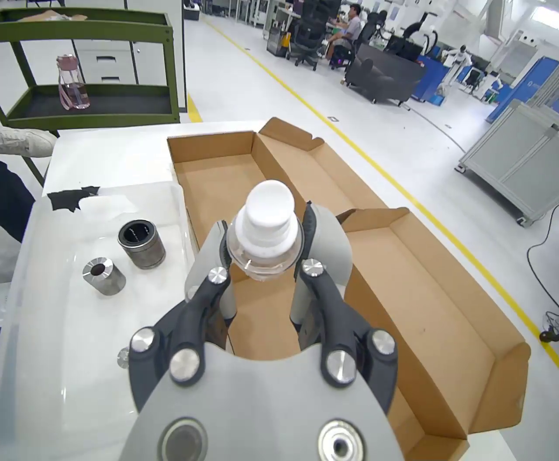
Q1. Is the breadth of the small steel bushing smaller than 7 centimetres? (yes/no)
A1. yes

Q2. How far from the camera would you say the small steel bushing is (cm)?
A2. roughly 27.1 centimetres

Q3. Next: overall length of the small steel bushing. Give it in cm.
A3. roughly 5.9 centimetres

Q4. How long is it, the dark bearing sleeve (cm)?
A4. roughly 8.1 centimetres

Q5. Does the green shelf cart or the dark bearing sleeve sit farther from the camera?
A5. the green shelf cart

